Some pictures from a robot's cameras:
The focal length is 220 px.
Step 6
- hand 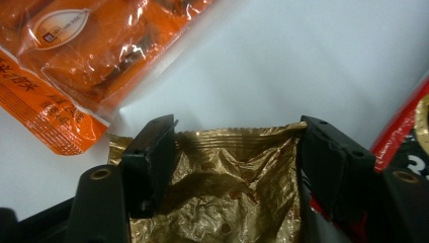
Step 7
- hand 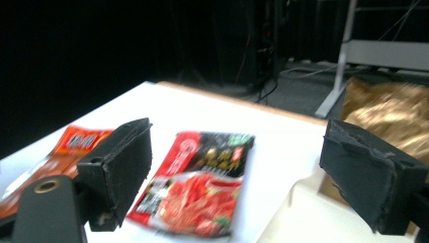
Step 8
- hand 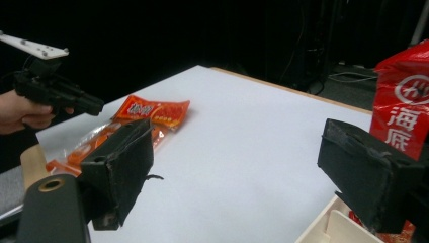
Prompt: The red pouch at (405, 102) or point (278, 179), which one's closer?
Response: the red pouch at (405, 102)

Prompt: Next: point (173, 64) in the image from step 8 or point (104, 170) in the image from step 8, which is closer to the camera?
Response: point (104, 170) in the image from step 8

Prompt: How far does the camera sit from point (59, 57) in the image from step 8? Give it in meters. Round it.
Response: 0.38 metres

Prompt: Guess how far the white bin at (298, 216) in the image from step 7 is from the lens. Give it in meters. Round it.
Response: 0.28 metres

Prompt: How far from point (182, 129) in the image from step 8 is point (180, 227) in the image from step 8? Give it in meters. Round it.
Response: 0.22 metres

